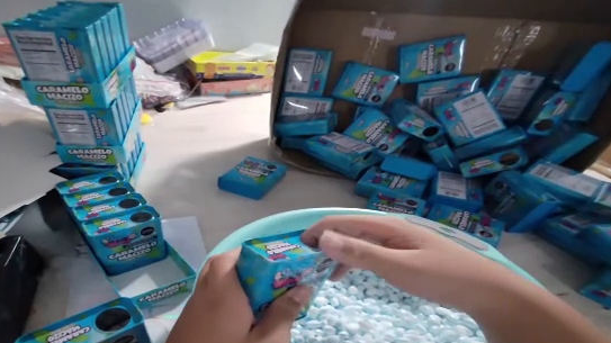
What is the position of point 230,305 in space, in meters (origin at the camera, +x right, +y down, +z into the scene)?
(-0.042, 0.103, 0.189)

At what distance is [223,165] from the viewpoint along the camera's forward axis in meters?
0.656

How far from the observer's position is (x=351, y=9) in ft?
2.397

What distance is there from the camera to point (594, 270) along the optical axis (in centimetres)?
54.2

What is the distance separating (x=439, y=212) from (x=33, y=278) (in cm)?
55.5

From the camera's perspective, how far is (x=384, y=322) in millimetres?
324

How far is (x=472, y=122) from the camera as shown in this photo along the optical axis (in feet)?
2.311

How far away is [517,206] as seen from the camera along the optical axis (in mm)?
602

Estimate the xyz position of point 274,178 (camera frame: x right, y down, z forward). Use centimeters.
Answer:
(-5.4, 1.5, 59.9)

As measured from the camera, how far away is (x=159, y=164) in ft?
2.063

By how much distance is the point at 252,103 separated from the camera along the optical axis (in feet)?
3.333

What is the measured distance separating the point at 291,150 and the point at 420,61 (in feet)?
0.941

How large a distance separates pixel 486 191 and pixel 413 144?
0.175 meters

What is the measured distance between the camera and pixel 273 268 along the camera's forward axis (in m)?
0.203

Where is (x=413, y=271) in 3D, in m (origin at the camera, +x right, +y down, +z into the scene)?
(0.062, 0.078, 0.214)

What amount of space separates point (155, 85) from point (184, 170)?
13.14 inches
